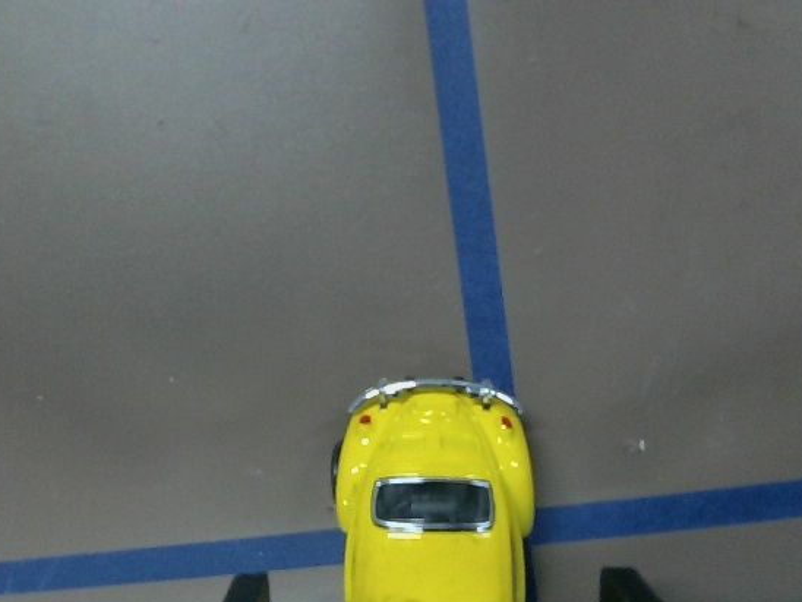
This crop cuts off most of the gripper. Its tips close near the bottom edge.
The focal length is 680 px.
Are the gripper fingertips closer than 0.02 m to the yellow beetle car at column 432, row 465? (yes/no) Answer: no
